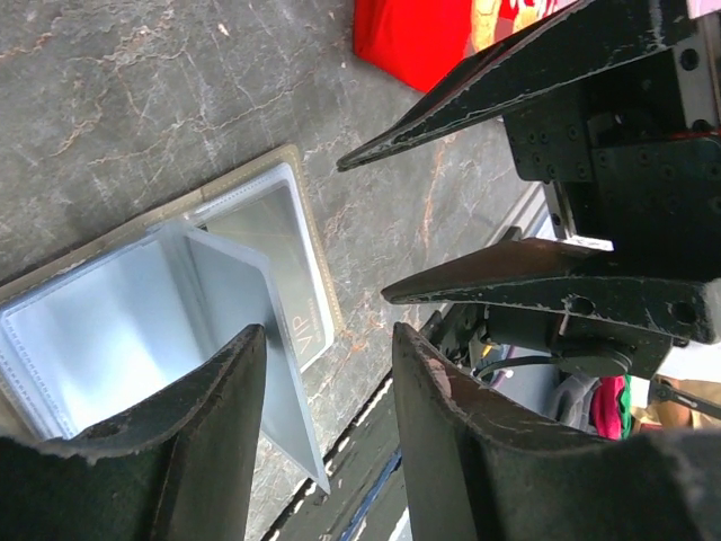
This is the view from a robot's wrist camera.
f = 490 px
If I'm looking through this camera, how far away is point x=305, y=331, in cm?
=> 23.1
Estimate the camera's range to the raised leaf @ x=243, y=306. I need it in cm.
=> 15.2
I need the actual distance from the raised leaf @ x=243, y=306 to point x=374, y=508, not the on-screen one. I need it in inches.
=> 9.4
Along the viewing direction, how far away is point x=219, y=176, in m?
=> 0.195
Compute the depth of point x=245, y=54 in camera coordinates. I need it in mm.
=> 199
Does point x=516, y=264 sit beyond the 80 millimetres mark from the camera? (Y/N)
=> Y
